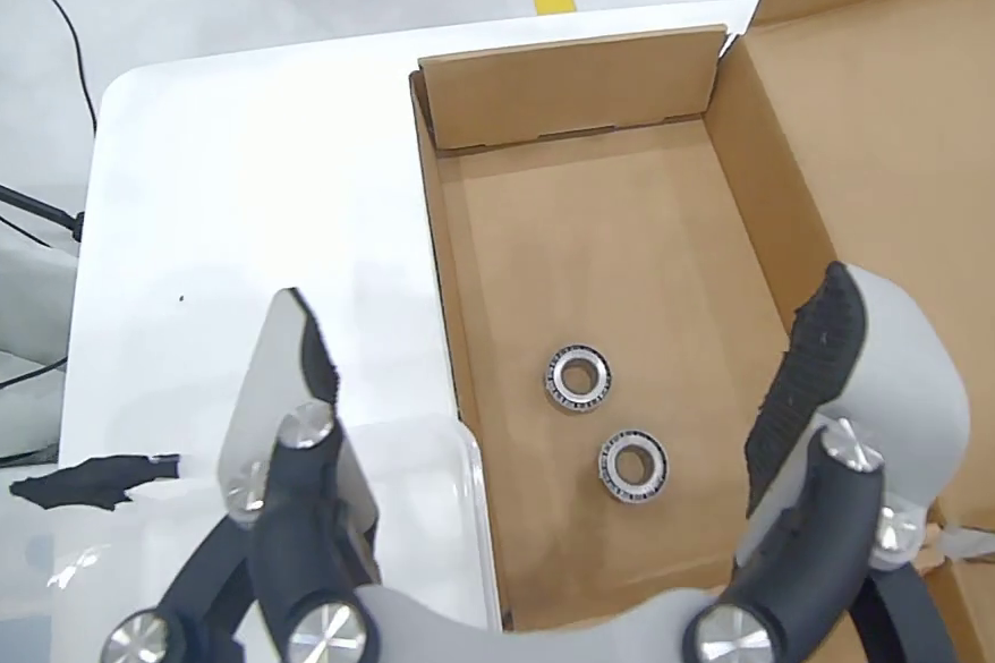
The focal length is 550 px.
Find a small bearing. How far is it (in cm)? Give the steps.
Location: (631, 440)
Edges: (607, 440), (658, 491)
Span in pixels = √((658 - 607)² + (491 - 440)²) = 72 px
True span ≈ 3.8 cm
Distance from the camera = focal length × true span / span in pixels = 550 × 3.8 / 72 = 29.0 cm
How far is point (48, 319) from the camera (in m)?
0.628
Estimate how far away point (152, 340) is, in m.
0.321
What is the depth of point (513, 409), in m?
0.310
